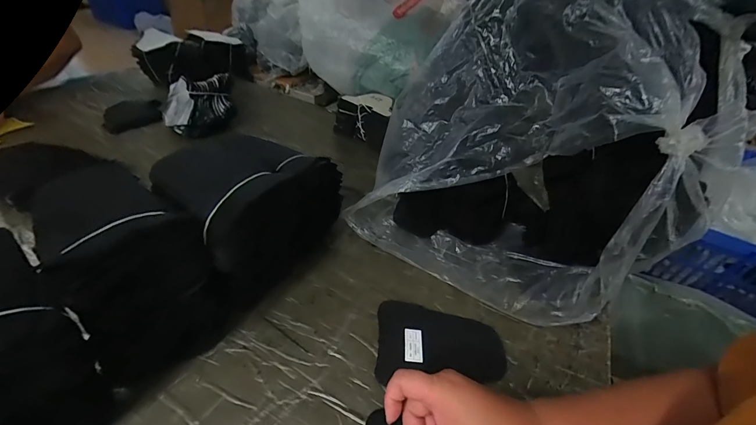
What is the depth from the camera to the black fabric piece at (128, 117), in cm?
75.8
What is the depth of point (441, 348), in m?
0.419
